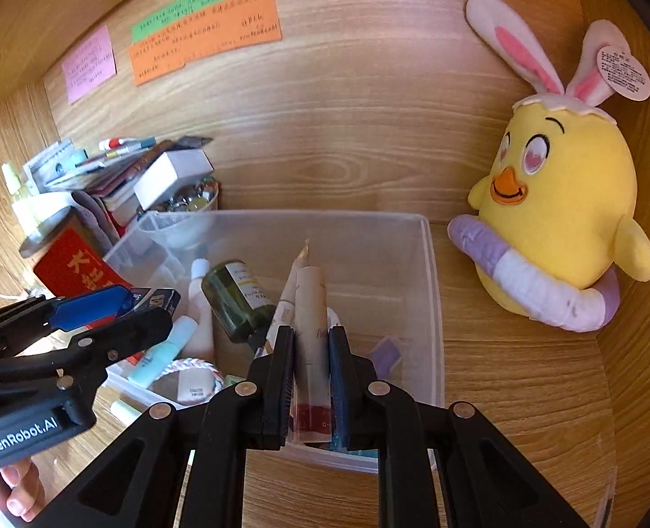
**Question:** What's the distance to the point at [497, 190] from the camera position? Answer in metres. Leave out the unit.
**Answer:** 0.172

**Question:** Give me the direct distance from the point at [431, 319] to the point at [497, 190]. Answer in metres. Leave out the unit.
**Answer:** 0.122

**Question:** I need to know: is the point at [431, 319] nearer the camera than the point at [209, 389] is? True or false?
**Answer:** true

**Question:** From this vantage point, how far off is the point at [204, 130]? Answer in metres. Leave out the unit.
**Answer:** 0.281

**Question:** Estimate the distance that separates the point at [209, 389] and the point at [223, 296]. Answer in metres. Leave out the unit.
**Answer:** 0.068

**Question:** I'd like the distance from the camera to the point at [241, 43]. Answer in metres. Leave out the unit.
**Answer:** 0.205

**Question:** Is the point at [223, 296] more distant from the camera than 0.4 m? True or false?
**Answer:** false

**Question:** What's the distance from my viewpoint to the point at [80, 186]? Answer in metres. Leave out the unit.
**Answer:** 0.202

